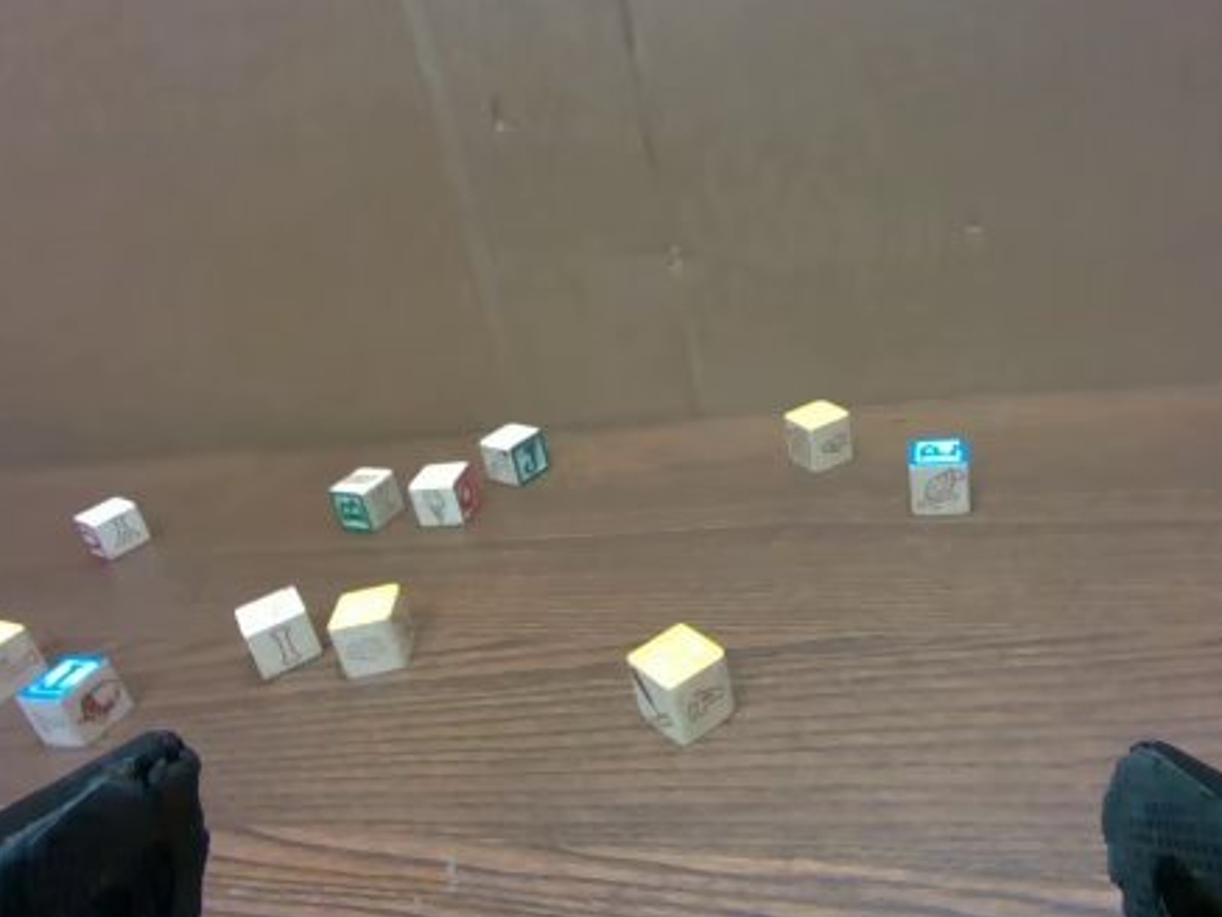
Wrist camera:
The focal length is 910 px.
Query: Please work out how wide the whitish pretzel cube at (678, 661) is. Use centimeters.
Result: 3.9 cm
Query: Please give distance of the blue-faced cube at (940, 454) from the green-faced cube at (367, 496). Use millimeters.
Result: 345 mm
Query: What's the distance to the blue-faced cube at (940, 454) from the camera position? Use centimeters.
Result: 46.6 cm
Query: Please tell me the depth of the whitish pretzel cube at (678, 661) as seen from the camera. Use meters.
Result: 0.357 m
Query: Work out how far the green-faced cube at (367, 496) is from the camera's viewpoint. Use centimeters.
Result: 56.7 cm
